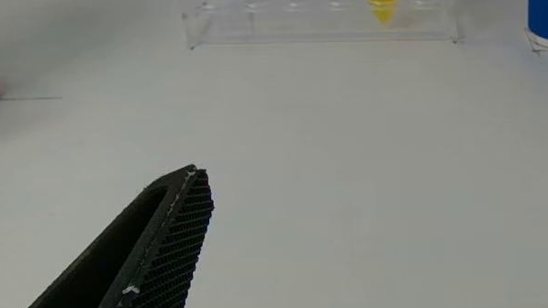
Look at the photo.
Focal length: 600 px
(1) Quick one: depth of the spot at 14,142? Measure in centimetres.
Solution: The camera sees the spot at 14,142 at a depth of 44.8 centimetres.
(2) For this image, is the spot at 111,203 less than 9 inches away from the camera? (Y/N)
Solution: N.
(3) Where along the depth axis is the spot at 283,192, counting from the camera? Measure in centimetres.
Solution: Measured from the camera, the spot at 283,192 is 35.9 centimetres away.
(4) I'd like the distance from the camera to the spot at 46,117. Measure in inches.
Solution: Seen from the camera, the spot at 46,117 lies at a depth of 18.6 inches.
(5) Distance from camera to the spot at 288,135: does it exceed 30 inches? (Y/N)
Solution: N.
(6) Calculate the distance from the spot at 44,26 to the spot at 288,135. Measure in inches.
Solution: A straight line from the spot at 44,26 to the spot at 288,135 would be 13.1 inches long.
